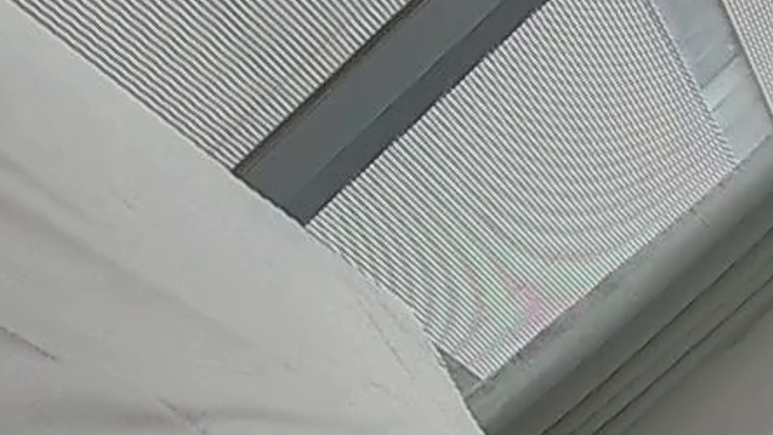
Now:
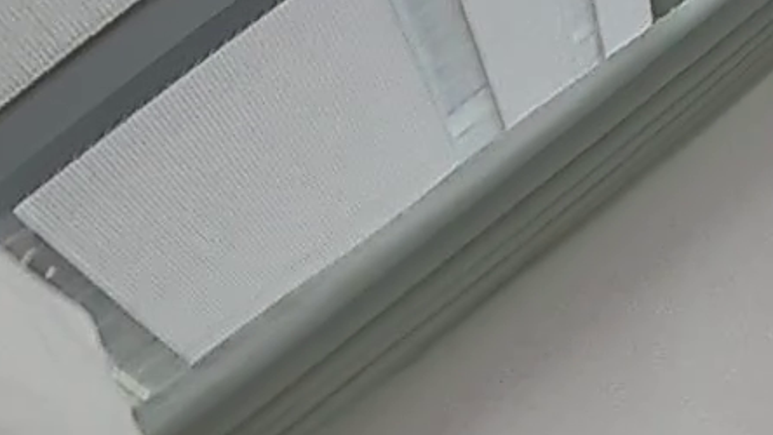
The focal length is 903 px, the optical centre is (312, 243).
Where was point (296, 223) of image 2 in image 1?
[618, 197]
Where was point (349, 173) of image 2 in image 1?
[669, 139]
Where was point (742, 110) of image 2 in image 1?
out of view
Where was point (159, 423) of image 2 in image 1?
[484, 418]
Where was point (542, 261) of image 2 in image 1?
out of view
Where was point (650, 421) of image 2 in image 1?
out of view
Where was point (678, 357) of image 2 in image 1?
out of view
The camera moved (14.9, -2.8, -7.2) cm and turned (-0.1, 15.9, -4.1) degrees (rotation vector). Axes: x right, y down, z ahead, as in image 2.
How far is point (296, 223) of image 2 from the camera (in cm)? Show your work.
Same point in image 1: (618, 197)
Lens distortion: too large to triangulate
Depth ≈ 197.0 cm
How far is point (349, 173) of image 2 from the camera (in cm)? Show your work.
Same point in image 1: (669, 139)
Lens distortion: too large to triangulate
Depth ≈ 196.2 cm
